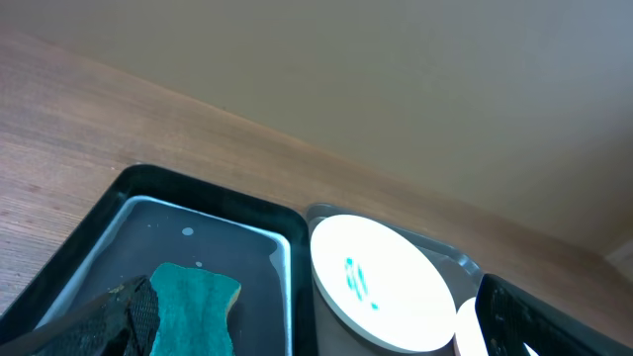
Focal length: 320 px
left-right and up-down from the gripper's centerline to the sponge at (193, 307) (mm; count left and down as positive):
[87, 107]
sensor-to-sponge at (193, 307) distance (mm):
224
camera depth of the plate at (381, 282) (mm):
378
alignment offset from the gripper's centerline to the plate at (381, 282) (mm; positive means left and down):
[-75, 203]
